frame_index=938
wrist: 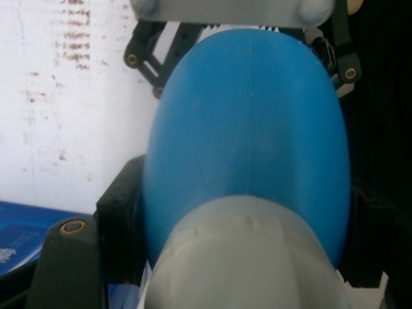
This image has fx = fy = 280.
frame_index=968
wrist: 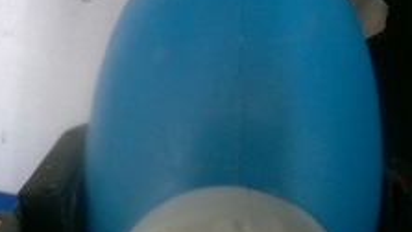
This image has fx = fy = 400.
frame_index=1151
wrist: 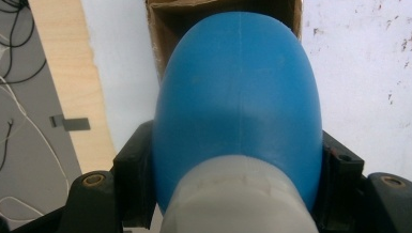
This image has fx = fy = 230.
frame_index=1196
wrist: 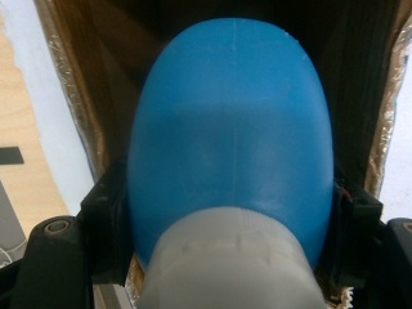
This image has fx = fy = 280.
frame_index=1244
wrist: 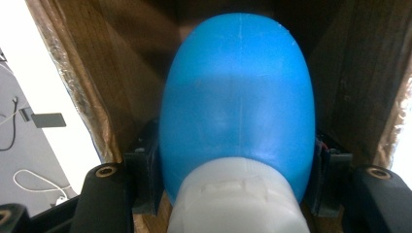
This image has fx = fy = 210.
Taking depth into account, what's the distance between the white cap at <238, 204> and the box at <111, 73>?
2.6in.
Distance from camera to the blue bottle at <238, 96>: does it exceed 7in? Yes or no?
No.
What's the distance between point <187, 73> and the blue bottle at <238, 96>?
0.8in.
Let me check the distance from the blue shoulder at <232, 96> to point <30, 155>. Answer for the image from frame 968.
12.5in.
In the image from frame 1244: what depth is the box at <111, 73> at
3.3in.
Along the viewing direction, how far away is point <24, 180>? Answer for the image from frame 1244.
48.5in.
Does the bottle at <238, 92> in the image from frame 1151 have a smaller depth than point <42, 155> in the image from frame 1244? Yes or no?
Yes.
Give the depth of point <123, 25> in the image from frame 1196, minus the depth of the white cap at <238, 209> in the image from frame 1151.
3.2in.
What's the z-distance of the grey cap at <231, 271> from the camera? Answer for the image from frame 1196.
2.0in.
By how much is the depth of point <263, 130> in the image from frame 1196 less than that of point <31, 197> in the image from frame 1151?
45.1in.
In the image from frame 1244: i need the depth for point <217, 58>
2.8in.
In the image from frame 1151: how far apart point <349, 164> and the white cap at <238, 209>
1.6in.
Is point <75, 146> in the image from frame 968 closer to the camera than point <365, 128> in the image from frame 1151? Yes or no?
Yes.
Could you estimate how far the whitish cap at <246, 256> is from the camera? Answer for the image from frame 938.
2.1in.
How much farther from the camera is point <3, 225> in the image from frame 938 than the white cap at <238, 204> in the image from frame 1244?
10.8in.
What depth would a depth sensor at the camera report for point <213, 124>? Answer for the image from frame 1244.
2.8in.
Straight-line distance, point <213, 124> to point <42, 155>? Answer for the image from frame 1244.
55.6in.
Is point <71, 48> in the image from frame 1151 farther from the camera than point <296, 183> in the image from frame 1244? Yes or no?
Yes.
